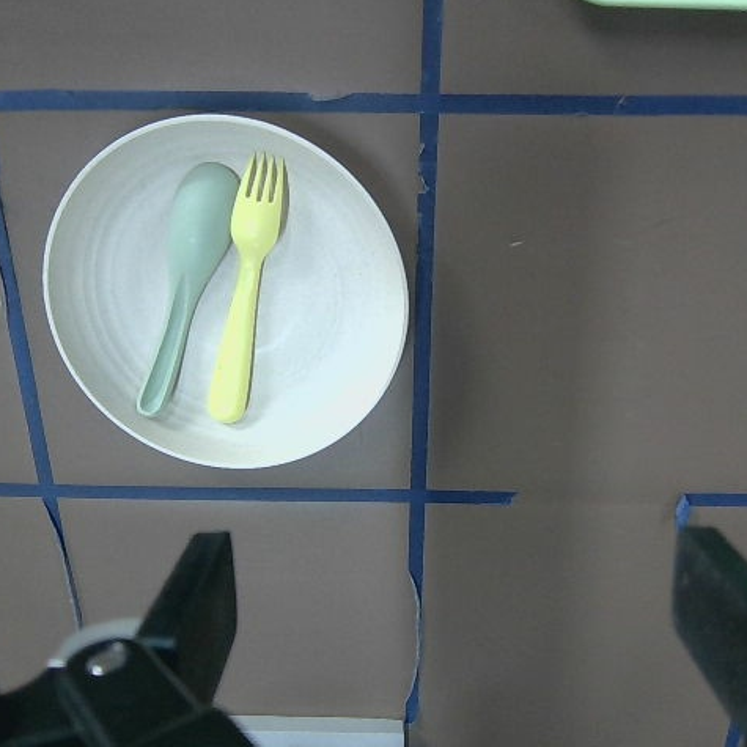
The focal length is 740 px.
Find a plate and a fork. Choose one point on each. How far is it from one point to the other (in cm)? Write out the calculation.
Plate: at (332, 307), depth: about 42.1 cm
Fork: at (255, 224), depth: about 38.9 cm
Difference across the image: about 5.6 cm
Depth difference = 42.1 - 38.9 = 3.2 cm
Straight-line distance = sqrt(difference across the image^2 + depth difference^2) = sqrt(5.6^2 + 3.2^2) = 6.4 cm
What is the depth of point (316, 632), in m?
0.511
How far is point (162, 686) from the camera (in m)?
0.093
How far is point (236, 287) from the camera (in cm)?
41.1
